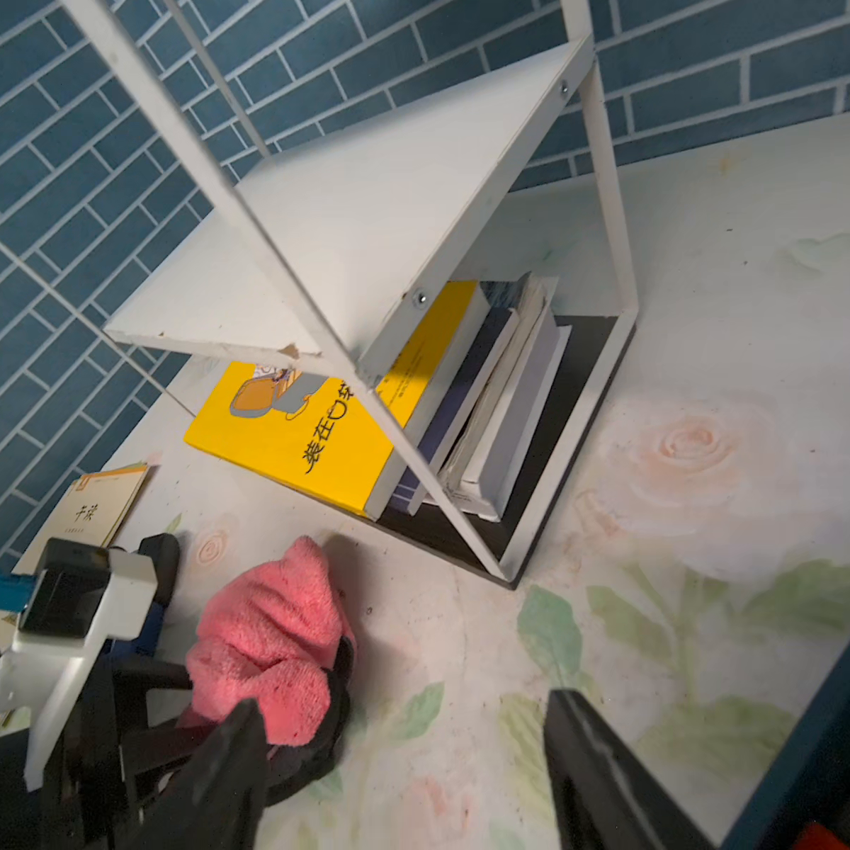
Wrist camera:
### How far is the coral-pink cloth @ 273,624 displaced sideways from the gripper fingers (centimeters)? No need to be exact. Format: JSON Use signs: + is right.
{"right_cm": -7}

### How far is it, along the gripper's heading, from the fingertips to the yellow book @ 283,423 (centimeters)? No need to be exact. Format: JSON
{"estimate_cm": 22}

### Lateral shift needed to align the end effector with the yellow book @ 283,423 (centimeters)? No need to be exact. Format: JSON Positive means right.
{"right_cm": -8}

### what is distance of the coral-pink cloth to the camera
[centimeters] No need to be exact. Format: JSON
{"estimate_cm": 28}

